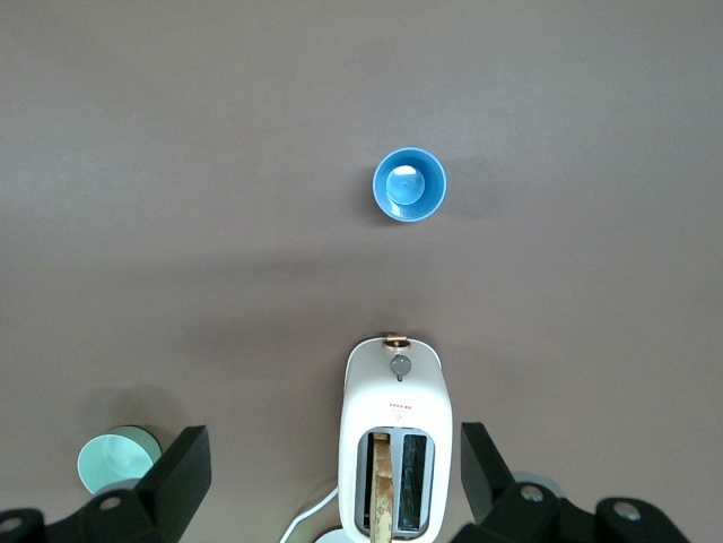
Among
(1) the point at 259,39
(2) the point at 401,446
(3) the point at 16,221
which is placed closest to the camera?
(2) the point at 401,446

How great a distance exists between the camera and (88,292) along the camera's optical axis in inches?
25.72

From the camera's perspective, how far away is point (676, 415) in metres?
0.64

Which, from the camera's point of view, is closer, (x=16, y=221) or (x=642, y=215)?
(x=642, y=215)

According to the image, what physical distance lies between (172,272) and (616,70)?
0.66 m

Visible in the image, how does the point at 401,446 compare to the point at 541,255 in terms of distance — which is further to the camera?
the point at 541,255

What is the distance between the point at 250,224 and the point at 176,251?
0.387ft

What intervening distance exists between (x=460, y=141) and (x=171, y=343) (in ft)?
1.69

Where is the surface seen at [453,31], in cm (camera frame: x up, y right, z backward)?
(30.7, 11.3, -55.0)

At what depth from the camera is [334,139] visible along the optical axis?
587mm

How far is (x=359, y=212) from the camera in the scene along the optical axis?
1.990ft

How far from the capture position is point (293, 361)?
65.9cm

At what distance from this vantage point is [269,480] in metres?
0.71

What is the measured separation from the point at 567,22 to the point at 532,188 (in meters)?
0.21

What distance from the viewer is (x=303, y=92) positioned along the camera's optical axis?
57.6 centimetres

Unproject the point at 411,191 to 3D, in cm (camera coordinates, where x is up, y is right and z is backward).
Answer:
(10.7, 6.2, -57.4)

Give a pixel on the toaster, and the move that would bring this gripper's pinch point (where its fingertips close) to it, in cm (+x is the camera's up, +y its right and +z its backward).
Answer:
(397, 441), offset (-13.8, 4.9, -35.0)

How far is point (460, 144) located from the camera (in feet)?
1.90
